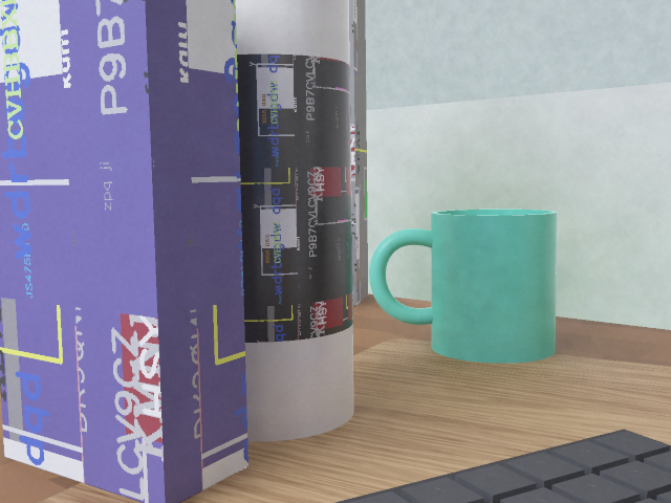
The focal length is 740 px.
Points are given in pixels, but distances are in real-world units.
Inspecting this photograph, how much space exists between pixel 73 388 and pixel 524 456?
5.95 inches

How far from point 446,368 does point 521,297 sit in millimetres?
57

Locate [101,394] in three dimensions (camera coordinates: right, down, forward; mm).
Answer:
(-77, 47, 242)

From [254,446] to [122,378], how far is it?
7.2 cm

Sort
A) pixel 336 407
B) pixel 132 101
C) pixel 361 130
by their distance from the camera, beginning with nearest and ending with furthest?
1. pixel 132 101
2. pixel 336 407
3. pixel 361 130

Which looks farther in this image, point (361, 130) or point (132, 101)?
point (361, 130)

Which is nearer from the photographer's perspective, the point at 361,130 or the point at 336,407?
the point at 336,407

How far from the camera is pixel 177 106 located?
22.7cm

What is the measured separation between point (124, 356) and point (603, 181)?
2.255 ft

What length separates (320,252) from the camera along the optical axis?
0.961 ft

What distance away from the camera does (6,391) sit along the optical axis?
271 mm

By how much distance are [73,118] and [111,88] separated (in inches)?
0.80

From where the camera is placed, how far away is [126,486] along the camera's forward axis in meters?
0.24

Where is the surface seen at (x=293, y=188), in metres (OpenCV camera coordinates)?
(-0.016, -0.024, 0.284)

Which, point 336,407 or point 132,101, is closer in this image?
point 132,101

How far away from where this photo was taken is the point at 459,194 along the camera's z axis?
92.8 cm

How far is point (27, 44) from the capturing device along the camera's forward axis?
9.66 inches

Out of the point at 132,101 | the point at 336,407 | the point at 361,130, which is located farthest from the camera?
the point at 361,130

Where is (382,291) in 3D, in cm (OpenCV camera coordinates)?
(2.8, 2.4, 43.7)

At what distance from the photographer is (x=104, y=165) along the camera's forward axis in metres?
0.23

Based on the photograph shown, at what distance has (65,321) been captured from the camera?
0.25 m

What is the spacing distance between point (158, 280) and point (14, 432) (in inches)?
3.92

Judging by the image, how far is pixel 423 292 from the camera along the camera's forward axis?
977 millimetres
